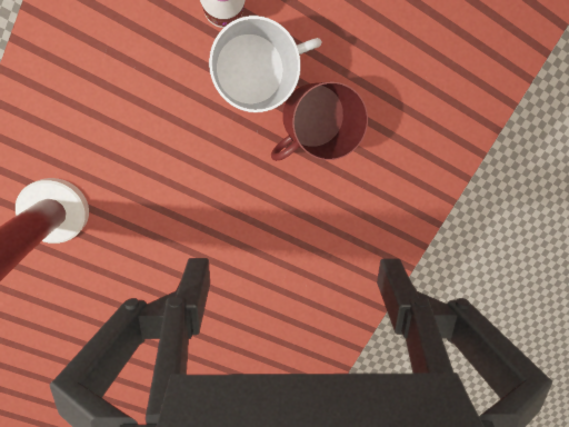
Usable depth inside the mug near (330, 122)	0.106 m
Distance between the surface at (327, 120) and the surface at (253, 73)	0.122 m
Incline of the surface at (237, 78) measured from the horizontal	0 degrees
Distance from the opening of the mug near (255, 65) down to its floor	0.123 m
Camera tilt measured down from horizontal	72 degrees
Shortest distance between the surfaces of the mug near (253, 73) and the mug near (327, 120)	0.014 m
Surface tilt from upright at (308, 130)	90 degrees
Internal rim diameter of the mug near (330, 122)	0.088 m
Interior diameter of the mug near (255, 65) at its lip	0.093 m
